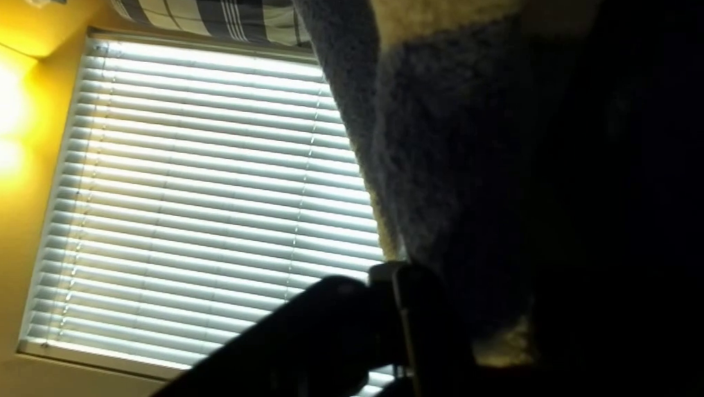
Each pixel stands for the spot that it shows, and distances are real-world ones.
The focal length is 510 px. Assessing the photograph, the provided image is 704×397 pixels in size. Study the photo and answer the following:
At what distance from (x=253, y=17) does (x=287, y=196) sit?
1.729ft

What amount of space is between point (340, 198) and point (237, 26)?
1.771 ft

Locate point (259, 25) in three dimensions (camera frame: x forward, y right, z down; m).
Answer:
(1.117, -0.205, -0.385)

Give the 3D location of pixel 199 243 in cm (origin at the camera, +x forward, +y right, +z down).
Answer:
(146.3, -43.8, 13.1)

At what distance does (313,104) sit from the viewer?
4.829 feet

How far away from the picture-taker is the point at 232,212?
4.797 ft

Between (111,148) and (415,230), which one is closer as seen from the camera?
(415,230)

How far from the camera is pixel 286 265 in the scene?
4.709 feet

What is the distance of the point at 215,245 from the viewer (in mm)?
1458

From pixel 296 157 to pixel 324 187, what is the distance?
0.12 metres

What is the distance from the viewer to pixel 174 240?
1473 mm

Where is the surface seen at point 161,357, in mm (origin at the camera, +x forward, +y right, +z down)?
(1446, -541, 451)

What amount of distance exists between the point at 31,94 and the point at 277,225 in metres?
0.88

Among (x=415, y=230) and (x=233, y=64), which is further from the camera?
(x=233, y=64)

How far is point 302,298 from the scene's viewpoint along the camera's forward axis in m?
0.12

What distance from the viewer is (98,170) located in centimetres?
152.0

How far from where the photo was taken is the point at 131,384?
145.3 cm

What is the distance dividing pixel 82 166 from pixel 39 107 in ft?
0.77

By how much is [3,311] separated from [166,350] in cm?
51.9

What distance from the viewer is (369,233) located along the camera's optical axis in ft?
4.67
